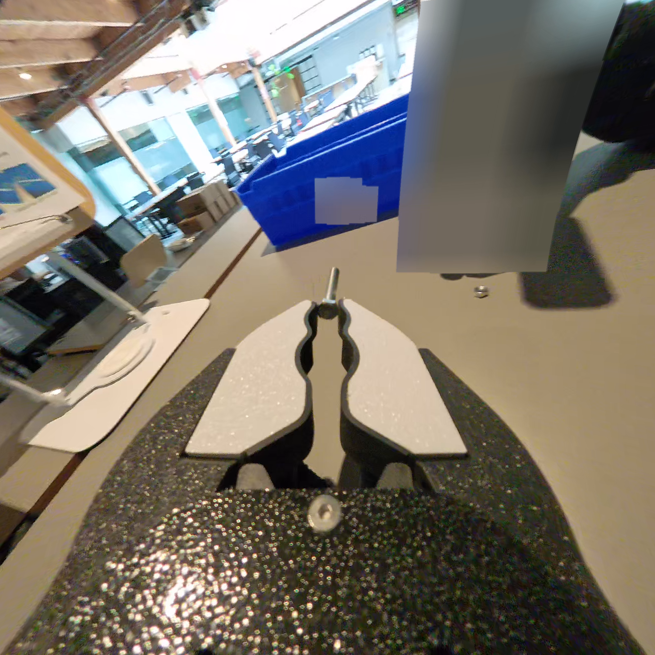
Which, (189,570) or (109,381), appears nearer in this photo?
(189,570)

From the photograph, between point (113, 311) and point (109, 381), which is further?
point (113, 311)

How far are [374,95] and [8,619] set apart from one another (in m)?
6.478

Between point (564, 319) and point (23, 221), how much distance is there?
0.538 m

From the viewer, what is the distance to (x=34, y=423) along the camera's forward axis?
33.0cm

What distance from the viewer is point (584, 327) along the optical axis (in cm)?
17.5

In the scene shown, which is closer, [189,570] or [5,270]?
[189,570]

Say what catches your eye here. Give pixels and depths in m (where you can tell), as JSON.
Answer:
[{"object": "loose silver nut", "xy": [481, 291], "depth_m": 0.226}, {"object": "silver bolt", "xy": [332, 285], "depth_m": 0.145}, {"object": "blue bin", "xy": [319, 172]}]

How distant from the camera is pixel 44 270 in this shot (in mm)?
4433

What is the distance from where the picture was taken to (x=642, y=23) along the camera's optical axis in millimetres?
211

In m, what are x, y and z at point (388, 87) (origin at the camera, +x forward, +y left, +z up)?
(4.860, -1.077, 4.245)

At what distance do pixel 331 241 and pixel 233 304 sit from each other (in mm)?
166

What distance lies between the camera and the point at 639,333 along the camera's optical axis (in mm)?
160

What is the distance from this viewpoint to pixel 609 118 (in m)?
0.255

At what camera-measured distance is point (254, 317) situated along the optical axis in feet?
1.076

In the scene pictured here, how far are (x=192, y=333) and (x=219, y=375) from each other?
0.304 metres

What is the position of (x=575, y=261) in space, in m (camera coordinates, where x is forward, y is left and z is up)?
(0.215, -0.194, 0.052)

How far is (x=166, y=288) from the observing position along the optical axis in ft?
1.698
